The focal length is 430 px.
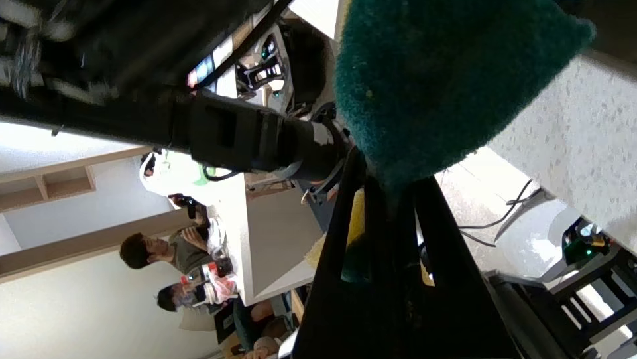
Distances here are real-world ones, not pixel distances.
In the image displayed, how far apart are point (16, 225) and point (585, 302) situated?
496.2 cm

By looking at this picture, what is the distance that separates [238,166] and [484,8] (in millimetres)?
430

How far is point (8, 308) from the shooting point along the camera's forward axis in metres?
3.33

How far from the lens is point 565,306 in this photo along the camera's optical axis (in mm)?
852

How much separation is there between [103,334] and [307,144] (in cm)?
383.1

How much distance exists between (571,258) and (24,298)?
3.74 metres

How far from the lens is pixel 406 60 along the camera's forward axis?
92 millimetres

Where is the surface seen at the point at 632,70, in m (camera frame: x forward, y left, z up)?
(0.242, -0.187, 0.065)

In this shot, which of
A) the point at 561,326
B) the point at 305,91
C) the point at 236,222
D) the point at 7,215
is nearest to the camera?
the point at 561,326

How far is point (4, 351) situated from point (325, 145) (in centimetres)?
392.8

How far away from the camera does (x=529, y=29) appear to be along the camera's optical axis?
8.8cm

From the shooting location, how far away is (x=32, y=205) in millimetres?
4461

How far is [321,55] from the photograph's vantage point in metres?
2.40

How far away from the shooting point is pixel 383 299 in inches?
3.27

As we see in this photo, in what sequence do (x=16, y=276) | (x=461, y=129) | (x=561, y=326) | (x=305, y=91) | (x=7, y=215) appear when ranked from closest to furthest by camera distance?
(x=461, y=129) < (x=561, y=326) < (x=305, y=91) < (x=16, y=276) < (x=7, y=215)

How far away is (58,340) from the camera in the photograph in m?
3.55

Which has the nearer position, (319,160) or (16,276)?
(319,160)

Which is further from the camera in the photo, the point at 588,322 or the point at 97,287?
the point at 97,287

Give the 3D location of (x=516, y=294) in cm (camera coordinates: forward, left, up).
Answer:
(56.6, -26.9, -15.6)

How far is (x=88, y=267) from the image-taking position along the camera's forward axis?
349.0cm

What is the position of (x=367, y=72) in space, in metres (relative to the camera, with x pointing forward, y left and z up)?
(0.094, -0.011, 0.023)

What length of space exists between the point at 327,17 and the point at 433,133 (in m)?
0.51

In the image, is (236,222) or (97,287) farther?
(97,287)
